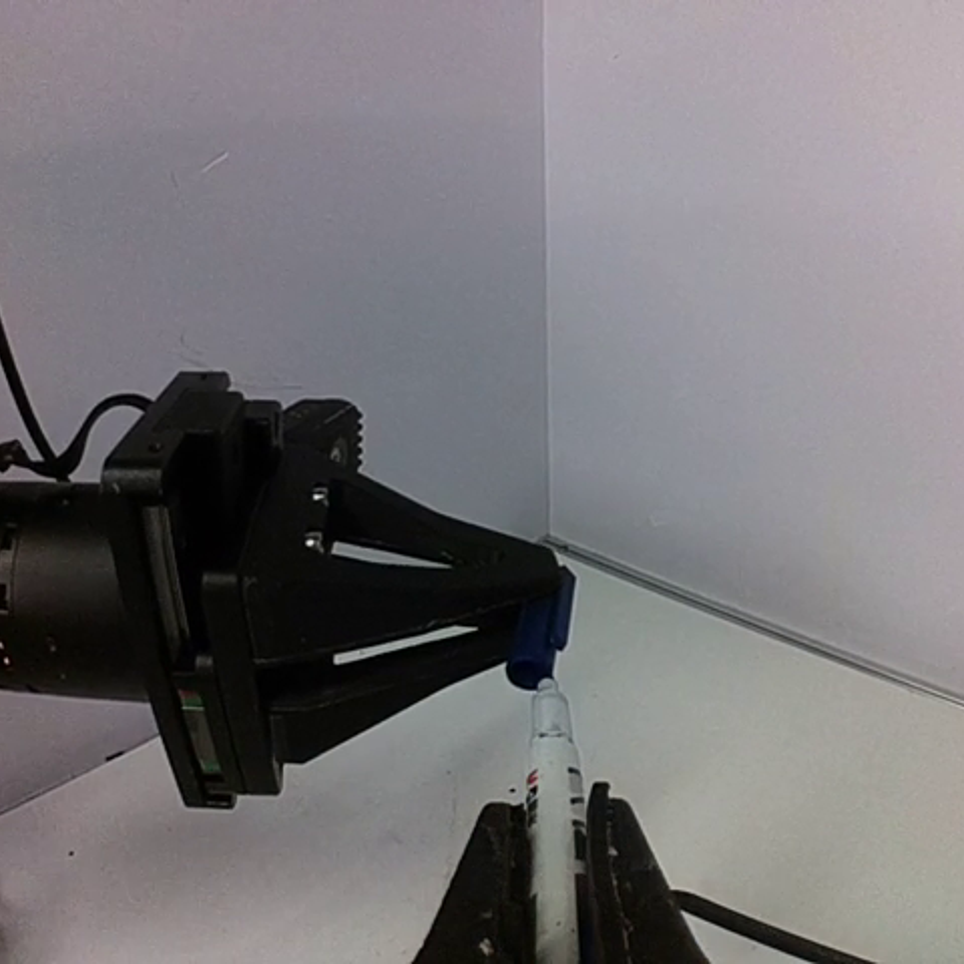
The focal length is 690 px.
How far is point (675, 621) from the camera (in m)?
0.690
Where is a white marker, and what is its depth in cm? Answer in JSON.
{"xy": [555, 782], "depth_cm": 9.9}
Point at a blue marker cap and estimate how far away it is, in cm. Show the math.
Position in the image: (547, 617)
Opposite edges: (518, 621), (567, 634)
Span in the image = √((567 - 518)² + (634 - 621)²) = 51 px
True span ≈ 1.3 cm
Distance from the camera = focal length · true span / span in the image = 690 · 1.3 / 51 = 17.6 cm
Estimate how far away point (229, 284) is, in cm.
50.3
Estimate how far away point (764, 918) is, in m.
0.369
